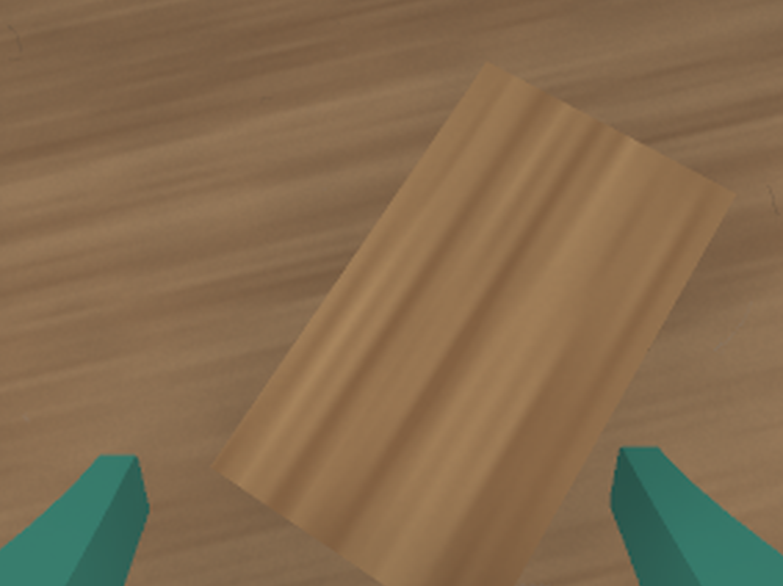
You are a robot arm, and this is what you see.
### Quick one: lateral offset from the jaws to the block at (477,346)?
0.012 meters to the right.

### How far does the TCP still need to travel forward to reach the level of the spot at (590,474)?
0.010 meters.

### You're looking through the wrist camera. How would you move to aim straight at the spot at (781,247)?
0.069 meters to the right, 0.021 meters up.

